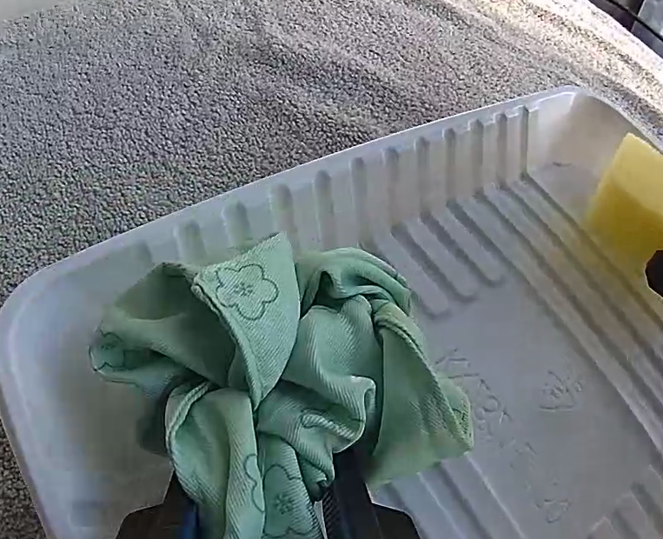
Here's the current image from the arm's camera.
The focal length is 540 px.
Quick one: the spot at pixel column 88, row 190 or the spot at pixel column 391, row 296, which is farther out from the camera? My answer is the spot at pixel column 88, row 190.
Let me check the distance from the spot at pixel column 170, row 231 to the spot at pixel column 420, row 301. Around 84 mm.
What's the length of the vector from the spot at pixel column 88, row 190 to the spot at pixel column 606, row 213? Just about 205 mm.
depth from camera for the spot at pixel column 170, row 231 Roughly 147 mm.
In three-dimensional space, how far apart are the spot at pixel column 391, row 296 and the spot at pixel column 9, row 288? roughly 131 mm
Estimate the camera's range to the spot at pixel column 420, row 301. Close to 179 mm.
